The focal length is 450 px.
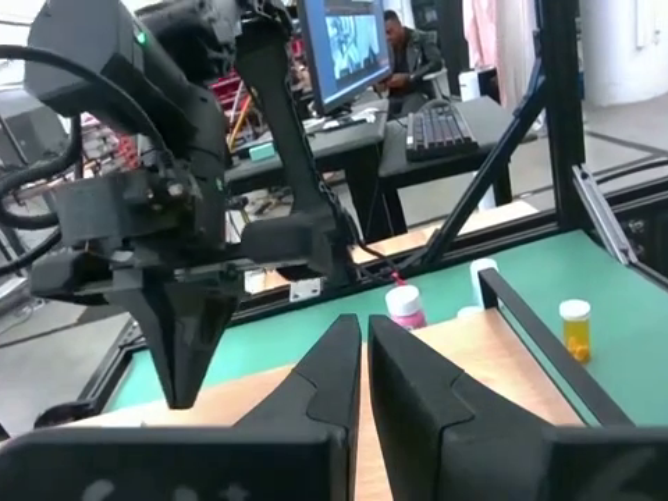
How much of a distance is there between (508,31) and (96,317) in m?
3.572

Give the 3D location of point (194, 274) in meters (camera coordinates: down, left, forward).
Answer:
(0.015, 0.083, 0.266)

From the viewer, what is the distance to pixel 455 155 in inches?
38.64

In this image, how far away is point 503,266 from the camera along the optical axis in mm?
644

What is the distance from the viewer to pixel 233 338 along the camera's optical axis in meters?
0.669

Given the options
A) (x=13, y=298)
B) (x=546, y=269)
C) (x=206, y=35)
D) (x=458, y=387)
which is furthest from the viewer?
(x=13, y=298)

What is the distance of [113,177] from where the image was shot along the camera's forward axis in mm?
216

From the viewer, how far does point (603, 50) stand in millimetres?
3670

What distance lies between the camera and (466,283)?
62.8 centimetres

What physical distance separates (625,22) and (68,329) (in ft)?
15.419

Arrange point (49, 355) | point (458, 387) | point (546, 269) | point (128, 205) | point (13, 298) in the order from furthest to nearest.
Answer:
point (13, 298) > point (49, 355) > point (546, 269) > point (128, 205) > point (458, 387)

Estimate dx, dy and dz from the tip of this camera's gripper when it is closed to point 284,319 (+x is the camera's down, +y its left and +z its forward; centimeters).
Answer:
(8.4, 8.3, 57.2)

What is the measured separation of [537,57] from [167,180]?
1.808ft

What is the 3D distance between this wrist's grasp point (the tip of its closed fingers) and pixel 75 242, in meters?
0.180

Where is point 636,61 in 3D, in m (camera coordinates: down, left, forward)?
(-1.499, -2.406, 3.626)

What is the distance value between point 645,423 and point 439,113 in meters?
1.046

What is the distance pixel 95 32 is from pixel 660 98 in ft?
15.304

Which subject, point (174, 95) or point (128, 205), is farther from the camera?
point (174, 95)

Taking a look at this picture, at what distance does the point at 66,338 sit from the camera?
113.58 inches

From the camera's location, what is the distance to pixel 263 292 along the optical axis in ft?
2.483

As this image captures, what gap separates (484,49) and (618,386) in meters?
3.686

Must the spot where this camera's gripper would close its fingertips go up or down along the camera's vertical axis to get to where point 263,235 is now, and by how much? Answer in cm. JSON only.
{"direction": "up", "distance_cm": 2.8}

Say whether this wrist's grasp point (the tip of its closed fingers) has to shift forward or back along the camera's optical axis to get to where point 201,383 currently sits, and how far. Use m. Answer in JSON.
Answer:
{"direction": "forward", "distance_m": 0.161}

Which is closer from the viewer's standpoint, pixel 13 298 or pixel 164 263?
pixel 164 263

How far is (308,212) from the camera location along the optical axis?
63.6cm

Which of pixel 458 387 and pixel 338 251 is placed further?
pixel 338 251

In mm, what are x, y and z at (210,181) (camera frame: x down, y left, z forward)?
(-44, 80, 289)
